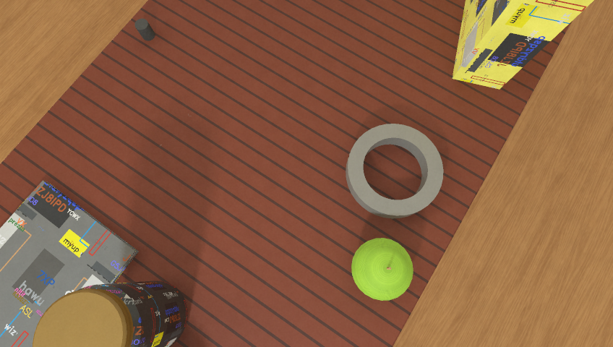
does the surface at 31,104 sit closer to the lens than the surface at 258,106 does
No.
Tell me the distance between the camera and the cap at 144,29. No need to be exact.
484 millimetres.
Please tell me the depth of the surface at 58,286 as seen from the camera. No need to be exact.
414 millimetres.
